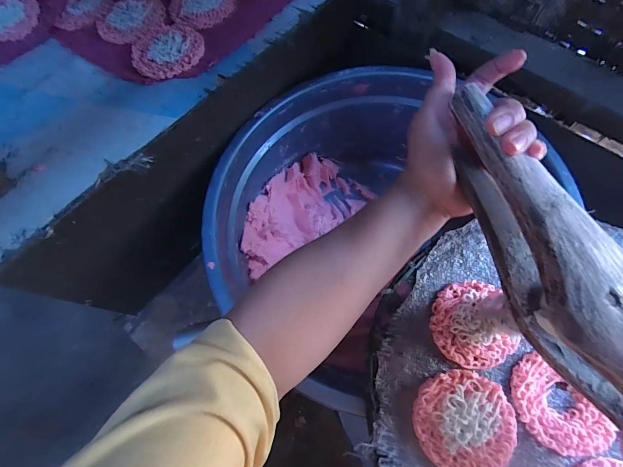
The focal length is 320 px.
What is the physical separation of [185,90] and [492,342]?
399mm

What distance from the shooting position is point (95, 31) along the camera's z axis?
1.251 feet

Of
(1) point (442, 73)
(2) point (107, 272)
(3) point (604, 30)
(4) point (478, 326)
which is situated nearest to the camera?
(1) point (442, 73)

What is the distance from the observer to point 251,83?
0.378m

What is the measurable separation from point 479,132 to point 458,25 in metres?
0.396

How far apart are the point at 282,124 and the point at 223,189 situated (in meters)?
0.128

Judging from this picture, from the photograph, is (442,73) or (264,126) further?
(264,126)

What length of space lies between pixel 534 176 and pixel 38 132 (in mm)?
461

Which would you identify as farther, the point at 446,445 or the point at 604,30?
the point at 604,30

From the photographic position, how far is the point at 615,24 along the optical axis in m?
0.424

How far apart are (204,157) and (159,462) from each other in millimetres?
319

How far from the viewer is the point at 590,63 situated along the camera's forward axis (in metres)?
0.461

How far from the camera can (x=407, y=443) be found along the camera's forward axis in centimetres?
27.4

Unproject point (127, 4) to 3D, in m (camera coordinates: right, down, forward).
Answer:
(-0.227, -0.283, 0.393)

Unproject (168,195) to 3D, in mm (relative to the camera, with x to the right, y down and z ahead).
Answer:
(-176, -47, 399)

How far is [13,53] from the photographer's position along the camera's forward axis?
38.4 cm

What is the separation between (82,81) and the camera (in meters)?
0.359

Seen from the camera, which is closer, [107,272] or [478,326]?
[478,326]

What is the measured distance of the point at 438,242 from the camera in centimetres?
32.7

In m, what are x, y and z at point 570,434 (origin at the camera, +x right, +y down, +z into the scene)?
(0.213, 0.165, 0.267)

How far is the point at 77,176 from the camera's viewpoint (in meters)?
0.322

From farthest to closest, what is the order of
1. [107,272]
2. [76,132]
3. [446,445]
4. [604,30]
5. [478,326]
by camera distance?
[604,30]
[107,272]
[76,132]
[478,326]
[446,445]

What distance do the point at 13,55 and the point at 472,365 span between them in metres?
0.608
